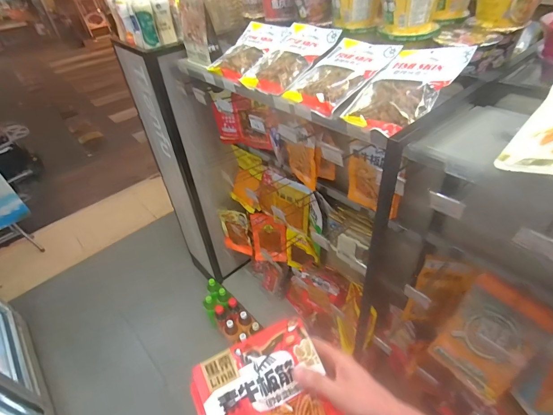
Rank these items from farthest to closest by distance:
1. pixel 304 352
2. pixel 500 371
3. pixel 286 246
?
pixel 286 246 → pixel 500 371 → pixel 304 352

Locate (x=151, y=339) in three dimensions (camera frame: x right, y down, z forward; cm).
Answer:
(-64.8, 68.7, 166.5)

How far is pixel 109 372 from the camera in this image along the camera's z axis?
1520 millimetres

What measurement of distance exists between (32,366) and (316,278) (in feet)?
4.17

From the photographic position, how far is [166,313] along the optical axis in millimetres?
1746

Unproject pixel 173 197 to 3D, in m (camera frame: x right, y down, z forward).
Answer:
(-0.520, -0.051, 1.616)

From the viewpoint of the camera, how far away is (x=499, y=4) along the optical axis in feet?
2.25

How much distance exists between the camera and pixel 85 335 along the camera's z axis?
5.030 feet

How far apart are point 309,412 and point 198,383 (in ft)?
0.48

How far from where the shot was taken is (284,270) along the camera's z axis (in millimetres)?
1554

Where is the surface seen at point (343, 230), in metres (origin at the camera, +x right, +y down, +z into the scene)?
(0.208, 0.072, 1.004)

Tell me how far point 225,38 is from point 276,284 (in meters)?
1.09

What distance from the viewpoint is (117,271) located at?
1.70m

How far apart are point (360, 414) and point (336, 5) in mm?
874

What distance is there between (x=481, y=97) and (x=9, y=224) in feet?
9.38

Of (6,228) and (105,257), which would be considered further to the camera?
(6,228)

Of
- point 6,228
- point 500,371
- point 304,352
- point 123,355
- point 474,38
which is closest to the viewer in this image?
point 304,352

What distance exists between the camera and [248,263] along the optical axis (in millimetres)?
1680

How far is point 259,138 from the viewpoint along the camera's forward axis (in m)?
1.22

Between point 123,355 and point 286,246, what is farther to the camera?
point 123,355

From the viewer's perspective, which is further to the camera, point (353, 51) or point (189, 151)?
point (189, 151)

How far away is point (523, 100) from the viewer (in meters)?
0.63

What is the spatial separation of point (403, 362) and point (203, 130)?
1.12 metres
